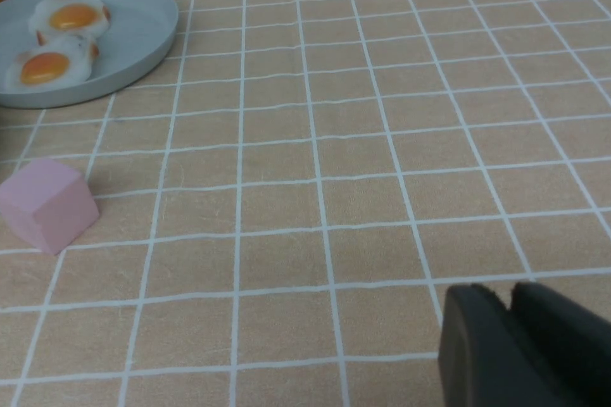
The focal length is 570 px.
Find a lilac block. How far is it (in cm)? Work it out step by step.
Pixel: (45, 202)
Edges: (21, 168), (74, 238)
Apparent size = √((74 − 21)² + (238 − 168)²) = 88 px
Actual size ≈ 4.8 cm
Depth = focal length × actual size / apparent size = 570 × 4.8 / 88 = 31.1 cm
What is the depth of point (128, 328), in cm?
27.7
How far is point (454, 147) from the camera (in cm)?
35.0
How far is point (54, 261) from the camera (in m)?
0.312
